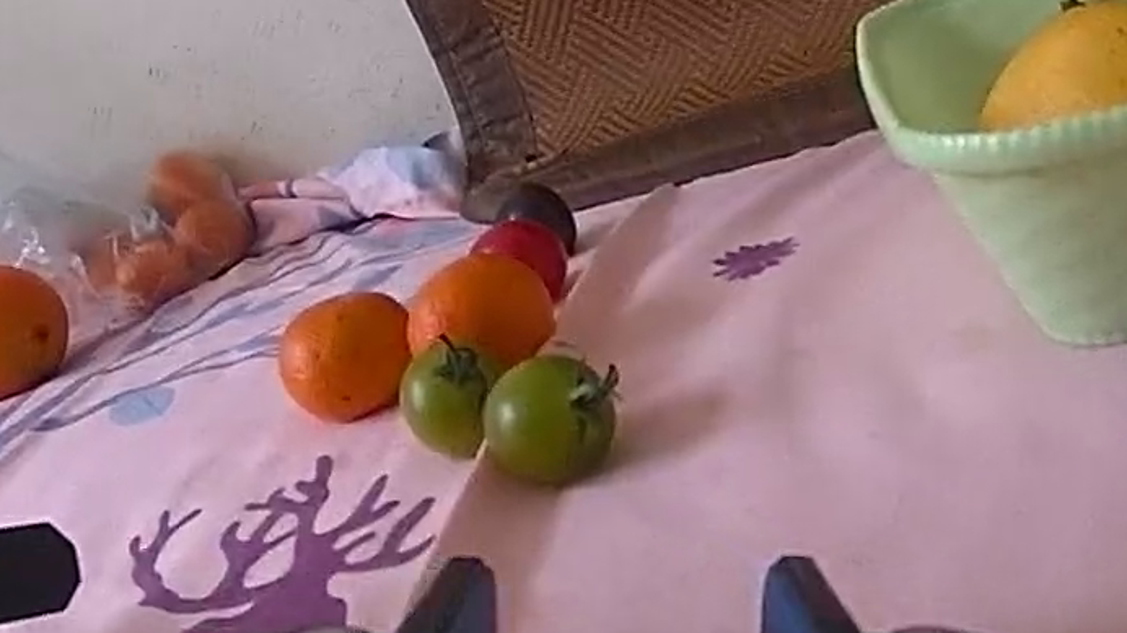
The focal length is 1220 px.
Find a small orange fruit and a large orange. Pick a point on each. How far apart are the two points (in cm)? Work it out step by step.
Small orange fruit: at (344, 352), depth ≈ 32.5 cm
Large orange: at (481, 301), depth ≈ 30.4 cm
Offset in the image plane ≈ 4.2 cm
Depth offset = 32.5 - 30.4 = 2.1 cm
Distance = √(offset in the image plane² + depth offset²) = √(4.2² + 2.1²) = 4.7 cm
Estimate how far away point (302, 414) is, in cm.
35.4
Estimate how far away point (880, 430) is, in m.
0.236
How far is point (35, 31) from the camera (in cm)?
61.8
